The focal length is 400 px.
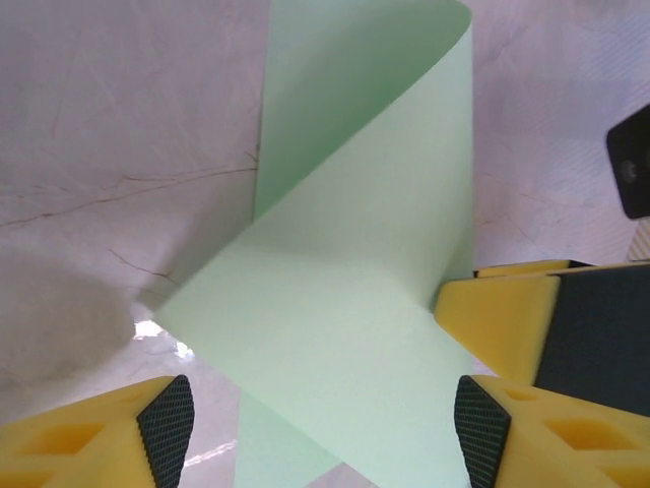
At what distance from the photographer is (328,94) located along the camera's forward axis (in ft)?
0.391

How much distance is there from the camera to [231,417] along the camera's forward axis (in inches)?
5.25

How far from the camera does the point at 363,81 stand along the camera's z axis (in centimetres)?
12.5

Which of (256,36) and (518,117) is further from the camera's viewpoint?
(518,117)

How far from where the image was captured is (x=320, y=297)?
0.133 meters

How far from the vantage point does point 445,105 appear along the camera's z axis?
0.492ft

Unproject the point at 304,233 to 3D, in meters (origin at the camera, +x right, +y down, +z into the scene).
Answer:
(-0.005, -0.004, 0.124)

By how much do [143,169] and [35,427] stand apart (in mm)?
55

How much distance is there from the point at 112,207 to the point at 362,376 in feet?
0.346

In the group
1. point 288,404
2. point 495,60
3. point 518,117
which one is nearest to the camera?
point 288,404

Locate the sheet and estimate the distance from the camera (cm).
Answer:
(345, 295), 13.7 cm

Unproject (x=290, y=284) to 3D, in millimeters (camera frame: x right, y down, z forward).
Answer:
(-9, 12, 126)

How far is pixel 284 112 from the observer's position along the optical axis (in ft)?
0.368

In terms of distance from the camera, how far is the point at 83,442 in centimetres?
7.1

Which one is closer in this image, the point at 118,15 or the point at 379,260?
the point at 118,15

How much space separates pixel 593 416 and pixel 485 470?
0.023 m

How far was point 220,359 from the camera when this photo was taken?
120 millimetres

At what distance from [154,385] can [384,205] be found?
0.301ft
